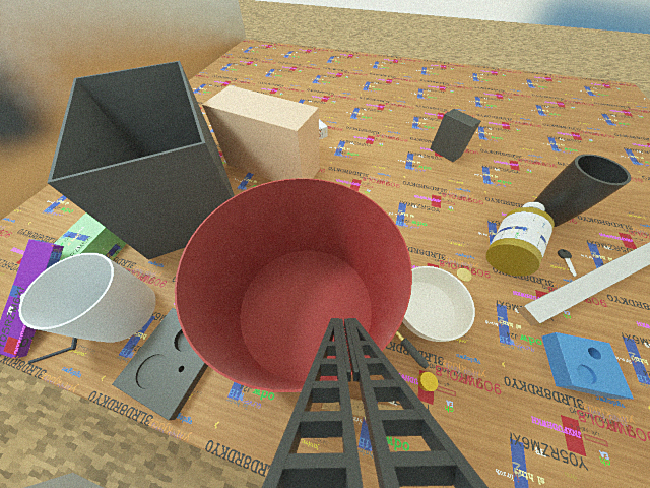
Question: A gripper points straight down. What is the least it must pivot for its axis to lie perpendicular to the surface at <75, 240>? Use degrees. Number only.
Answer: 0

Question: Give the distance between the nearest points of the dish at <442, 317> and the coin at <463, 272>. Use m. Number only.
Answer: 0.036

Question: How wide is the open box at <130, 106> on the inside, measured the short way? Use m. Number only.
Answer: 0.157

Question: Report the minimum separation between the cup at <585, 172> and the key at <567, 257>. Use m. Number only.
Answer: 0.050

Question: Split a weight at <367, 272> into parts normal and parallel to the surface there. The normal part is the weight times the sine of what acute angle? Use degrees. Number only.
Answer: 8

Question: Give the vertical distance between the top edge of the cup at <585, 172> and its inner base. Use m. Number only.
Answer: 0.104

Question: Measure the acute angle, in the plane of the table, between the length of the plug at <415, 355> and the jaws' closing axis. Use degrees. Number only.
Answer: 54

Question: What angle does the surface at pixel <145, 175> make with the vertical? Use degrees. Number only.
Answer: 0

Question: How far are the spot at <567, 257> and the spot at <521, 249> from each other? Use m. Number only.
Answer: 0.139

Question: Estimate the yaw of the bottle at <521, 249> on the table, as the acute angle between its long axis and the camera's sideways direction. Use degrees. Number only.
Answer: 51

